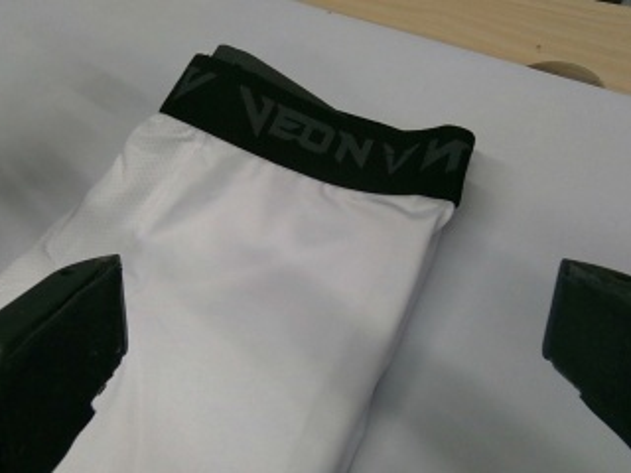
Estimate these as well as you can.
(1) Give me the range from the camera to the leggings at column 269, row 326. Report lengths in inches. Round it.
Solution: 7
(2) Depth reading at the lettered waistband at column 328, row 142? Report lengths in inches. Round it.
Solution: 8
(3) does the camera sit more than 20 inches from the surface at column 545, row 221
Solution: No.
